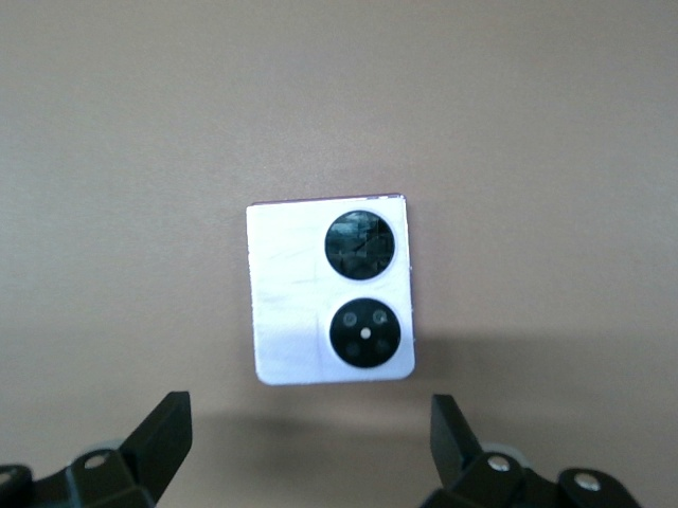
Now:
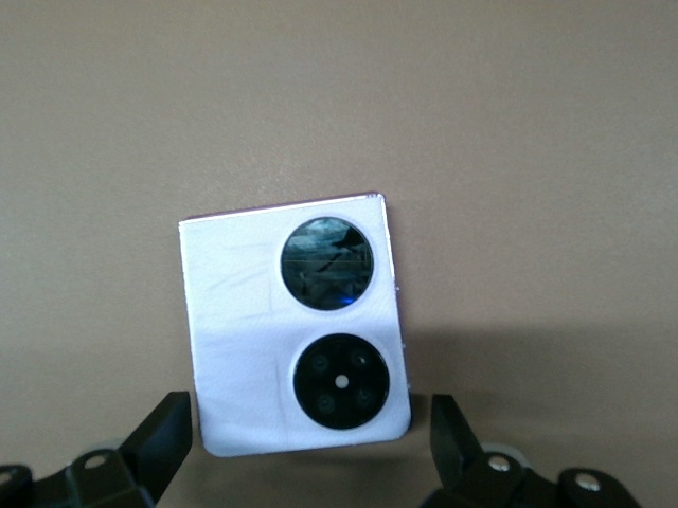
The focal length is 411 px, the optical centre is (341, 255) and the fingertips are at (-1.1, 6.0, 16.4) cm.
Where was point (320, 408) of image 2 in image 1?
[348, 352]
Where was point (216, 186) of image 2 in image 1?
[273, 180]
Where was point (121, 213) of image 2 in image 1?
[195, 196]
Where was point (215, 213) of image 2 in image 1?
[275, 201]
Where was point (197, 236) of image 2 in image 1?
[261, 218]
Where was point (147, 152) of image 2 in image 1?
[218, 149]
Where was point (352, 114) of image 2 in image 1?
[381, 126]
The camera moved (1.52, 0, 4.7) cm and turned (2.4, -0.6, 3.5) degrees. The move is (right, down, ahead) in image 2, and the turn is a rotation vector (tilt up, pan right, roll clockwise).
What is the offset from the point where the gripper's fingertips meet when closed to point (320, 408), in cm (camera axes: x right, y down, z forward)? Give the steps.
Same point in image 1: (348, 352)
Lens distortion: small
Without the rotation = (348, 352) rotated by (-2.4, 0.6, -3.5) degrees = (359, 370)
Shift in x = 359 − 320 = 39 px
Pixels from centre = 359 − 341 = 18 px
Depth = (focal length × move right − pixels from centre × move ahead) ÷ shift = (411 × 1.52 − 18 × 4.7) ÷ 39 = (624.72 − 84.6) ÷ 39 = 540.12 ÷ 39 = 13.8 cm
Right of the camera = (x − centre x) × depth ÷ focal length = (320 − 341) × 13.8 ÷ 411 = -0.7 cm
Down from the camera = (y − centre y) × depth ÷ focal length = (408 − 255) × 13.8 ÷ 411 = 5.1 cm
From the fingertips = (right, down, depth) − fingertips = (-0.7, 5.1, 13.8) − (-1.1, 6.0, 16.4) = (0.4, -0.9, -2.6) cm
Between the fingers? maybe
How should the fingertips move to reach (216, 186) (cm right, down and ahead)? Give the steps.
Same point in image 1: (273, 180)
Lens distortion: small
Without the rotation = (273, 180) rotated by (-2.4, 0.6, -3.5) degrees = (274, 202)
Shift in x = 274 − 216 = 58 px
Pixels from centre = 274 − 341 = -67 px
Depth = (focal length × move right − pixels from centre × move ahead) ÷ shift = (411 × 1.52 − (-67) × 4.7) ÷ 58 = (624.72 − (-314.9)) ÷ 58 = 939.62 ÷ 58 = 16.2 cm
Right of the camera = (x − centre x) × depth ÷ focal length = (216 − 341) × 16.2 ÷ 411 = -4.9 cm
Down from the camera = (y − centre y) × depth ÷ focal length = (186 − 255) × 16.2 ÷ 411 = -2.7 cm
From the fingertips = (right, down, depth) − fingertips = (-4.9, -2.7, 16.2) − (-1.1, 6.0, 16.4) = (-3.8, -8.7, -0.2) cm
Between the fingers? no
